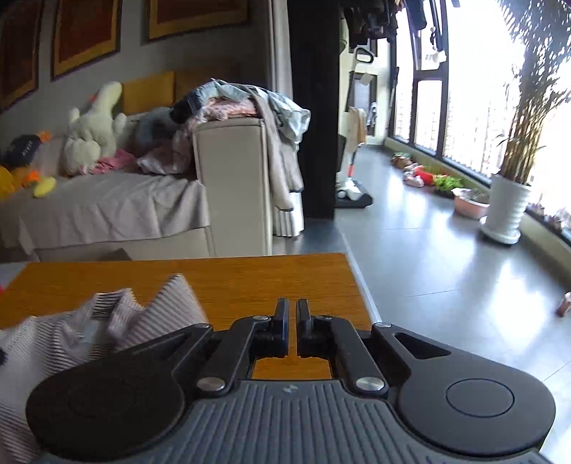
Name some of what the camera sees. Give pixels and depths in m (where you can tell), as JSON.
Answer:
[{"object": "white plant pot", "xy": [504, 209], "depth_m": 1.205}, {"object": "garment", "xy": [52, 343]}]

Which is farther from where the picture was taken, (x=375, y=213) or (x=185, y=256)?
(x=375, y=213)

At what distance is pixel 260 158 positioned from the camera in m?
0.861

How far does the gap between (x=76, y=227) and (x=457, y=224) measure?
2152mm

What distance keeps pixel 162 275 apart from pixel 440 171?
2.718 metres

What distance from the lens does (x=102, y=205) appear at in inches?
34.49

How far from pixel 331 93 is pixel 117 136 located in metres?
1.163

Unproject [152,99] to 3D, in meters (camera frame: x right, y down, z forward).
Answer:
(-0.795, -0.795, 1.326)

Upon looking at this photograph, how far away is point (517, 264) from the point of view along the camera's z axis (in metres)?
1.087

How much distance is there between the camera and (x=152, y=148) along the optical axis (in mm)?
1238

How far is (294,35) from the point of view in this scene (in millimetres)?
1040

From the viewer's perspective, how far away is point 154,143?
48.85 inches

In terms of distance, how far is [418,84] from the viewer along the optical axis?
2629mm

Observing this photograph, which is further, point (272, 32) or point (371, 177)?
point (371, 177)

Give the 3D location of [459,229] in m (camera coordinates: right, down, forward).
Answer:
(1.126, -0.026, 1.484)

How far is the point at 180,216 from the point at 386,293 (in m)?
0.840

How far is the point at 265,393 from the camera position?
0.052 m

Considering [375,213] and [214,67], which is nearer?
[214,67]
